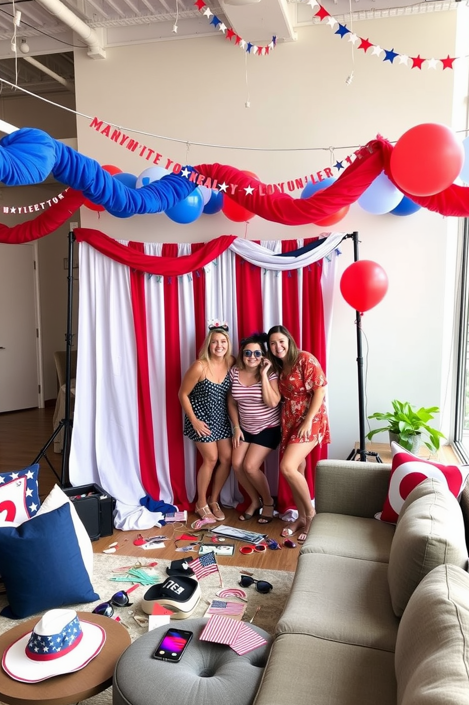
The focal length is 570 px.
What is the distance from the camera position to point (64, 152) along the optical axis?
9.14 ft

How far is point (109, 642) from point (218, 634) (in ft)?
1.31

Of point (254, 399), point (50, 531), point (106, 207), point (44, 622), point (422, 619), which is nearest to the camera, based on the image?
point (422, 619)

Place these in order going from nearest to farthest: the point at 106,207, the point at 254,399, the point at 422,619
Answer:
the point at 422,619
the point at 106,207
the point at 254,399

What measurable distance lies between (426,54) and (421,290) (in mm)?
1602

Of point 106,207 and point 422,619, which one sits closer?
point 422,619

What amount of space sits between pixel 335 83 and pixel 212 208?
124cm

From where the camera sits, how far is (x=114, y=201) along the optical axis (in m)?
3.32

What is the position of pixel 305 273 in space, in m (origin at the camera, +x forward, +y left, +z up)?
(4.15, -0.51, 0.56)

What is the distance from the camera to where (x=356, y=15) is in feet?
13.4

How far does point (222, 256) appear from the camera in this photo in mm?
4272

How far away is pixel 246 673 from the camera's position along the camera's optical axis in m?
1.87

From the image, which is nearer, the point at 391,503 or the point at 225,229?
the point at 391,503

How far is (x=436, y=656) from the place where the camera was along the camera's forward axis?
1404 mm

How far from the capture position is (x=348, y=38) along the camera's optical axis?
8.96 feet

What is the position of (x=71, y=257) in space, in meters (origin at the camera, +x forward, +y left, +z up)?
(4.22, 1.20, 0.70)

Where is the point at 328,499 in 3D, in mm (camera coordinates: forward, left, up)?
(3108, -511, -794)

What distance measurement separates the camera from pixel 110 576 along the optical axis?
331 cm

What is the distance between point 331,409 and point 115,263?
1.98 metres

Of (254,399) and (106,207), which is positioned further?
(254,399)

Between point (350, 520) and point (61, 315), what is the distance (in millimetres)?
6514

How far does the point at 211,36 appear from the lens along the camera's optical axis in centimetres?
433

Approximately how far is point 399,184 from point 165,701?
2519mm
